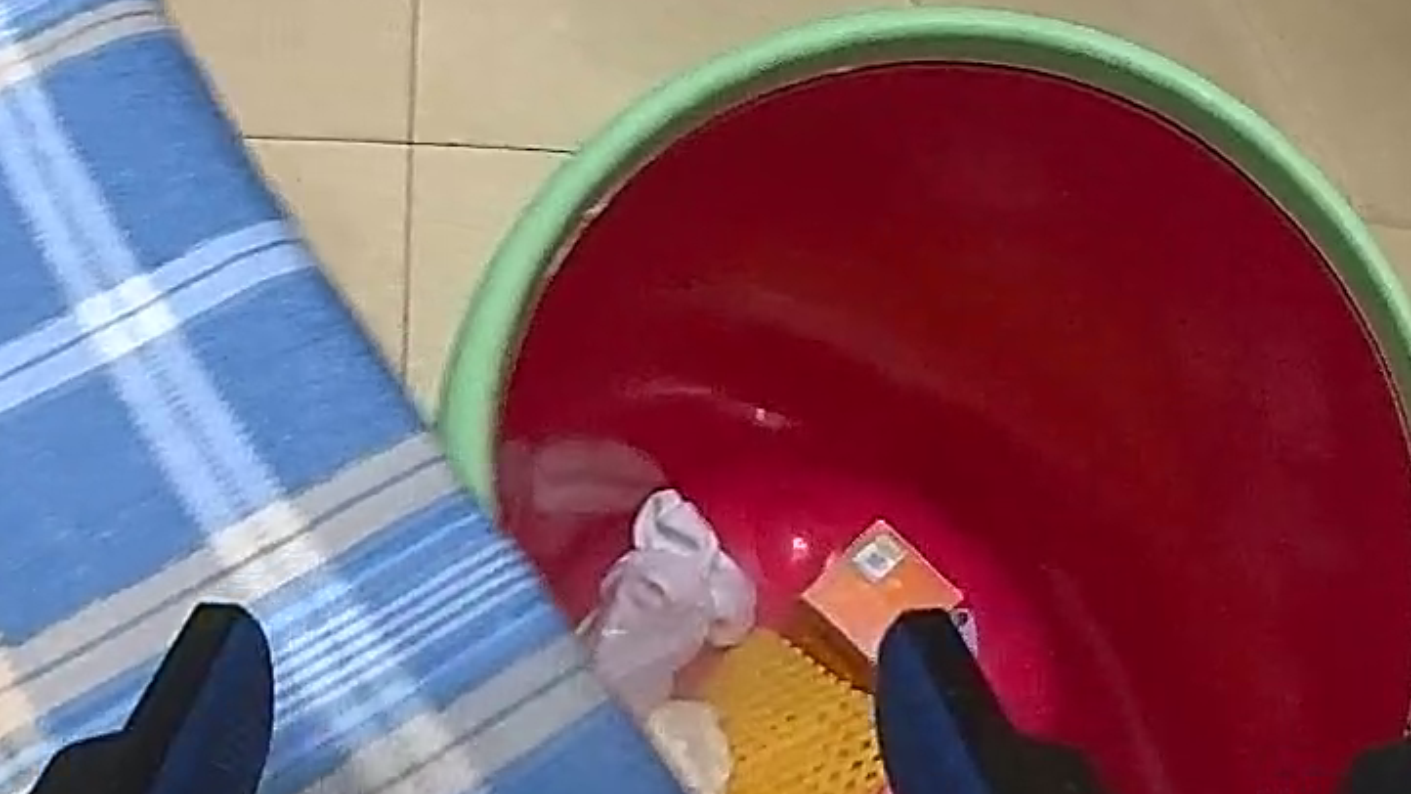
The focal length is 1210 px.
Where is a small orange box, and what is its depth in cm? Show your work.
Pixel: (878, 573)
Opposite edges: (820, 658), (922, 556)
Size in the image = sqrt((922 - 820)^2 + (658 - 556)^2) = 144 px
True size: about 5.3 cm
Depth = focal length * true size / size in the image = 1210 * 5.3 / 144 = 44.5 cm
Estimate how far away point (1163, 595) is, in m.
0.354
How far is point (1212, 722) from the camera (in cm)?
31.1
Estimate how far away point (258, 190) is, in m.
0.204
